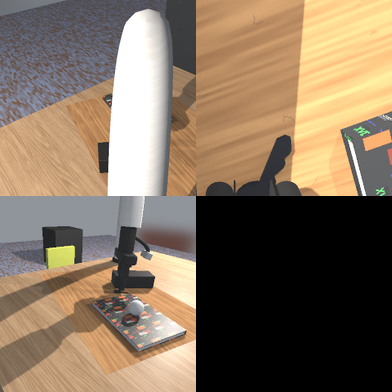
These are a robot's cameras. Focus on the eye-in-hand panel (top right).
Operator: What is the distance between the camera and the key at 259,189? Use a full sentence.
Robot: The distance from the camera to the key at 259,189 comes out to 0.135 m.
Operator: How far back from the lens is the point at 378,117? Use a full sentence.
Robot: The camera is separated from the point at 378,117 by 0.142 m.
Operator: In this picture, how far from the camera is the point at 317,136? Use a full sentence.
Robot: The distance from the camera to the point at 317,136 comes out to 0.139 m.
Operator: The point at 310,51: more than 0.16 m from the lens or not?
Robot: no
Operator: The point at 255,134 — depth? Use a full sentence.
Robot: From the lens, the point at 255,134 is about 0.131 m away.
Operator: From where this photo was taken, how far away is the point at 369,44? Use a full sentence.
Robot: Measured from the camera, the point at 369,44 is 0.133 m away.
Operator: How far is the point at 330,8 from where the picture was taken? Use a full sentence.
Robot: The distance between the lens and the point at 330,8 is 0.125 m.
